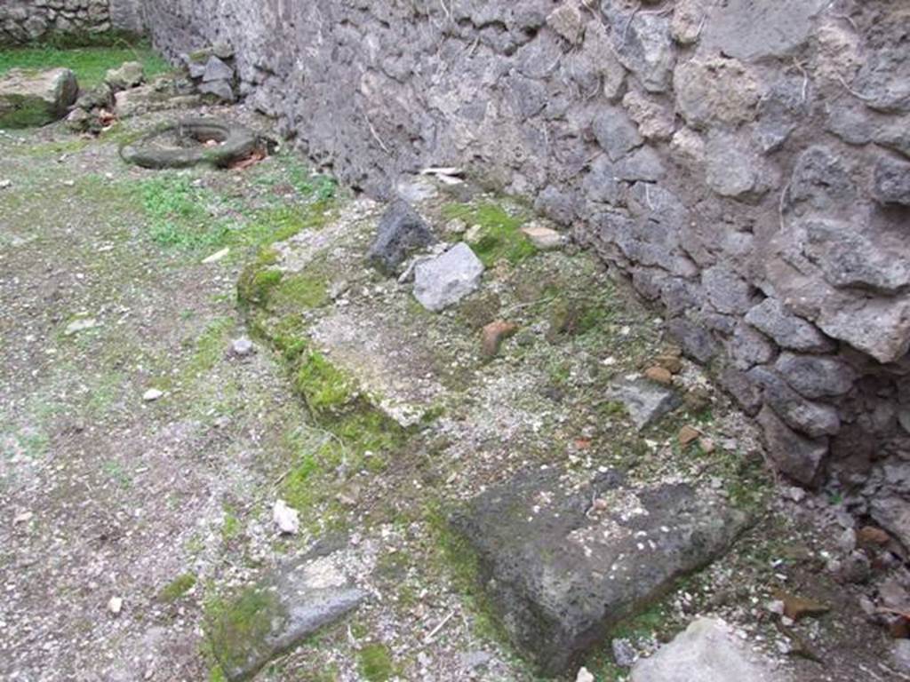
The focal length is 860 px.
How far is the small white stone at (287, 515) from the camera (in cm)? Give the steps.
Edge pixels: (282, 500), (282, 534)
Physical size ≈ 9.3 cm
Size in the image = 534 - 500 = 34 px
Distance from the camera = focal length × physical size / size in the image = 860 × 9.3 / 34 = 235.2 cm
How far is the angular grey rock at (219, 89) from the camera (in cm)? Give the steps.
Edge pixels: (198, 85), (235, 99)
Physical size ≈ 28.6 cm
Size in the image = √((235 - 198)² + (99 - 85)²) = 40 px
Distance from the camera = focal length × physical size / size in the image = 860 × 28.6 / 40 = 614.9 cm
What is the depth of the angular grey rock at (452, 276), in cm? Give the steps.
Edge pixels: (414, 295), (482, 262)
Physical size ≈ 25.0 cm
Size in the image = √((482 - 414)² + (295 - 262)²) = 76 px
Distance from the camera = focal length × physical size / size in the image = 860 × 25.0 / 76 = 282.9 cm
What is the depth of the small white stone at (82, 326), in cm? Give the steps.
Edge pixels: (64, 331), (96, 321)
Physical size ≈ 13.5 cm
Size in the image = √((96 - 64)² + (331 - 321)²) = 34 px
Distance from the camera = focal length × physical size / size in the image = 860 × 13.5 / 34 = 341.5 cm
